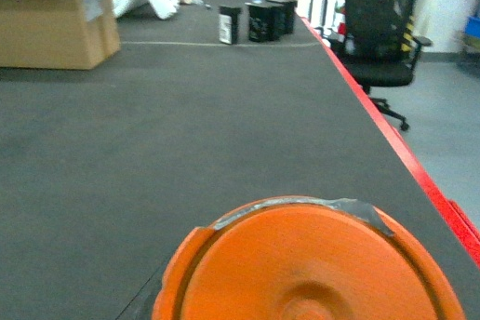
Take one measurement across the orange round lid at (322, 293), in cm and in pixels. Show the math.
Physical span ≈ 5.3 cm
Opposite edges: (160, 293), (453, 293)
Span in the image = 453 - 160 = 293 px
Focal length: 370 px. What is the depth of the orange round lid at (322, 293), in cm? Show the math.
Distance from the camera = focal length · physical span / span in the image = 370 · 5.3 / 293 = 6.7 cm
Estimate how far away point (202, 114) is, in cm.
85.4
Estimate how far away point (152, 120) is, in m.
0.826
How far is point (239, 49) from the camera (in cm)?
134.7
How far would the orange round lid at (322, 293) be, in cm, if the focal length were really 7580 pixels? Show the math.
Distance from the camera = focal length · physical span / span in the image = 7580 · 5.3 / 293 = 137.1 cm
